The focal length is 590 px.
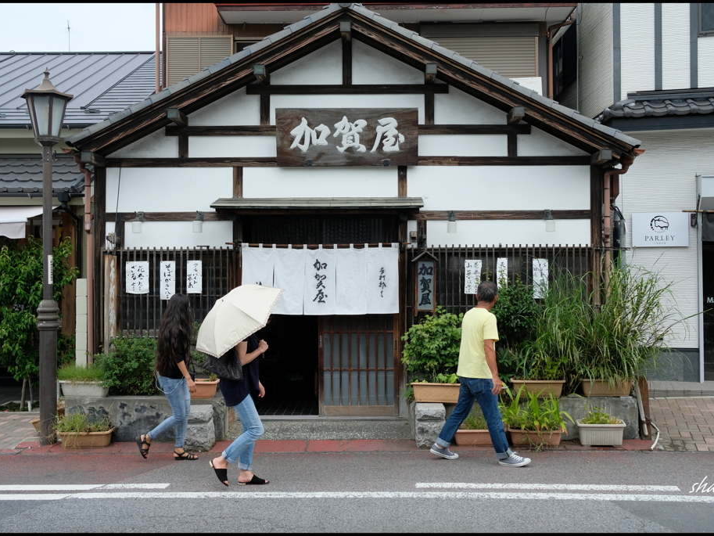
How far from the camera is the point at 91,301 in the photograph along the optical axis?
8.82 m

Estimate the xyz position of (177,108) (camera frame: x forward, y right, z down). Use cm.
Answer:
(843, -253, -224)

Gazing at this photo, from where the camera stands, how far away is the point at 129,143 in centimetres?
888

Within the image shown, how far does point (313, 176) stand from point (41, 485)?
5.18 metres

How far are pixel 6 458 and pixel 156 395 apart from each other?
1841 mm

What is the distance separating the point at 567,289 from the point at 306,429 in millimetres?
4165

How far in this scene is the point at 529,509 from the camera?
5.23 m

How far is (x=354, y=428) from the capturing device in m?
8.46

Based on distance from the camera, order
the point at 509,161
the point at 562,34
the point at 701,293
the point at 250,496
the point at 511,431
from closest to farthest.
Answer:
the point at 250,496, the point at 511,431, the point at 509,161, the point at 701,293, the point at 562,34

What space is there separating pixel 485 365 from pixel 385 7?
326 inches

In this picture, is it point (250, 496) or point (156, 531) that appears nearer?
point (156, 531)

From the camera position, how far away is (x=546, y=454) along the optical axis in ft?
23.4

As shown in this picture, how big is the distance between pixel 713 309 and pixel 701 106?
3.76 metres

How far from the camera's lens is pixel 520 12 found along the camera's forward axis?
12.0 m

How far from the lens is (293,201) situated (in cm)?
859

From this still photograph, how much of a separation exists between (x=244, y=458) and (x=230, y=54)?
9.35m

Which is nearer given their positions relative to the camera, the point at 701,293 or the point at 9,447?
the point at 9,447

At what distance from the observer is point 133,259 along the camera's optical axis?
879 centimetres

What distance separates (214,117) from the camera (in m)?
8.90

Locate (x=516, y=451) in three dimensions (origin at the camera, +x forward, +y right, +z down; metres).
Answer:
(7.23, 1.95, 2.25)

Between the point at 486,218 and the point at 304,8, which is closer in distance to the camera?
the point at 486,218

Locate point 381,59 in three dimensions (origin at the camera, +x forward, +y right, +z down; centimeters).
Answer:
(888, 36, -312)

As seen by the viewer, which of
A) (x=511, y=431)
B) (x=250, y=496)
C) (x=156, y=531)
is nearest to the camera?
(x=156, y=531)
